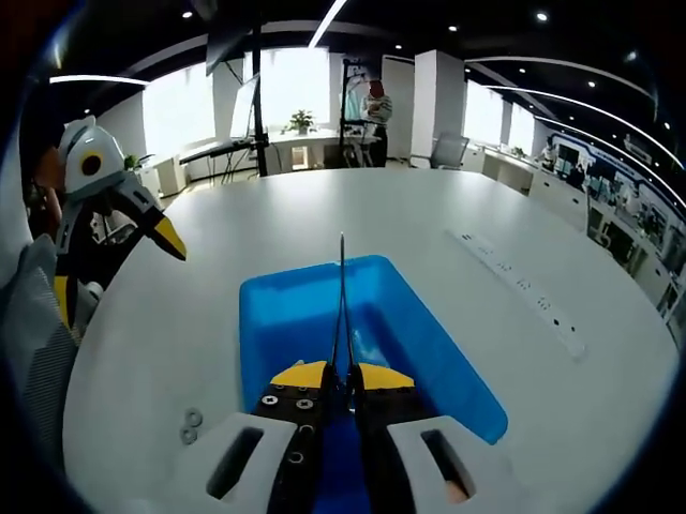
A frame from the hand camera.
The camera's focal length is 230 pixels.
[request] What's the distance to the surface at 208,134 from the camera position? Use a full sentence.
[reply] The depth of the surface at 208,134 is 122.7 in.
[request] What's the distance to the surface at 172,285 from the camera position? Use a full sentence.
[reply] The depth of the surface at 172,285 is 9.0 in.
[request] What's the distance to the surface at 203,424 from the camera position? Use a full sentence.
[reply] The depth of the surface at 203,424 is 4.3 in.
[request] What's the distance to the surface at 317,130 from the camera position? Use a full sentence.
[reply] The depth of the surface at 317,130 is 112.3 in.
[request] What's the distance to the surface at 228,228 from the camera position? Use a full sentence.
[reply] The depth of the surface at 228,228 is 13.8 in.
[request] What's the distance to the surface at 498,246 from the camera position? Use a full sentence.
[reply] The depth of the surface at 498,246 is 12.4 in.
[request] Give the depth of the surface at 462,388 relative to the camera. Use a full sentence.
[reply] Relative to the camera, the surface at 462,388 sits at a depth of 4.1 in.
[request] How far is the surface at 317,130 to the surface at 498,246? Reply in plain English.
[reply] Straight-line distance, the surface at 317,130 to the surface at 498,246: 126.8 in.
